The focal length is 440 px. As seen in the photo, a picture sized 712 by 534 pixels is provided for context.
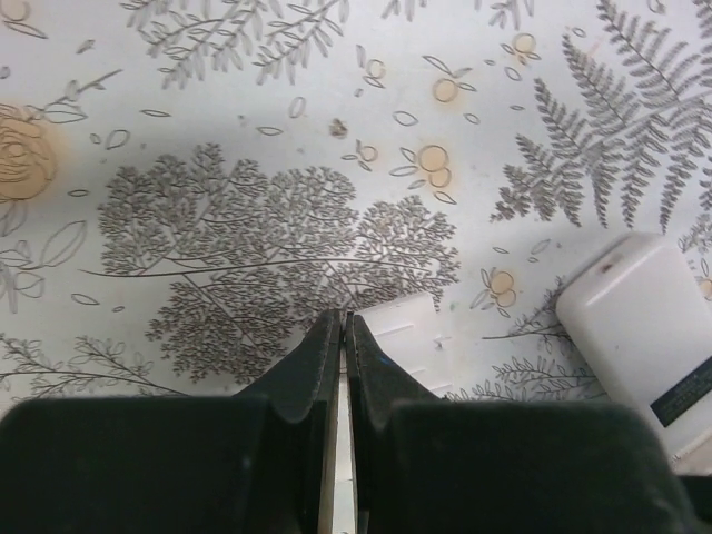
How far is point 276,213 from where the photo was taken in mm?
157

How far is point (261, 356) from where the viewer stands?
0.558 feet

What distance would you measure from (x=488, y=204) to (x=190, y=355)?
0.129m

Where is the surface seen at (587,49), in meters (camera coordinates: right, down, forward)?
(0.090, -0.083, 0.161)

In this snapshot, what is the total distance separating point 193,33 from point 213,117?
2.6 cm

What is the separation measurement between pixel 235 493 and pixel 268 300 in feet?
0.425

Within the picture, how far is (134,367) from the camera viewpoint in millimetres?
162

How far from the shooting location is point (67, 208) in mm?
144

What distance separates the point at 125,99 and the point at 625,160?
0.189 metres

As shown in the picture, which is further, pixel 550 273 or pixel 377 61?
pixel 550 273

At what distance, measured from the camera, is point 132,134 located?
0.465 feet

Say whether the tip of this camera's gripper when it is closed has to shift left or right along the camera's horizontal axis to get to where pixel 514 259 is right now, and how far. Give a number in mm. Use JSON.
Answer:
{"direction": "right", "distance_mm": 70}

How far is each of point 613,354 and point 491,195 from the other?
84mm

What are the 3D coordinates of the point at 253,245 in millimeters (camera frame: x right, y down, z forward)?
(-34, -9, 158)

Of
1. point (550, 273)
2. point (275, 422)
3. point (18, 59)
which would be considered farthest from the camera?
point (550, 273)

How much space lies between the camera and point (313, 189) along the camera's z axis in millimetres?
157

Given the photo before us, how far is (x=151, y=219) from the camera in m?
0.150

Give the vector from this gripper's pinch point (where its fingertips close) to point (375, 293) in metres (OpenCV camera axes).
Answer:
(0.012, -0.009, 0.022)

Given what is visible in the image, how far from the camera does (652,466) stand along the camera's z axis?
0.101ft

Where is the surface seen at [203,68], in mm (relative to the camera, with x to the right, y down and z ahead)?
(-47, -66, 140)

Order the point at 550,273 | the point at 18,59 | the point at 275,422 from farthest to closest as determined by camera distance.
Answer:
the point at 550,273 → the point at 18,59 → the point at 275,422

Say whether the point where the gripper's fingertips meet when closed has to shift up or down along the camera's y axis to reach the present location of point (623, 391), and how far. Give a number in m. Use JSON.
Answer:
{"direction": "down", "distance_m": 0.034}

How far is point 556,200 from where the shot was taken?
0.176m

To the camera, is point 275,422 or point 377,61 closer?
point 275,422

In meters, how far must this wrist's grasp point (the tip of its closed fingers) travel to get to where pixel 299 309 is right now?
0.025

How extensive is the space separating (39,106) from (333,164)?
95 millimetres
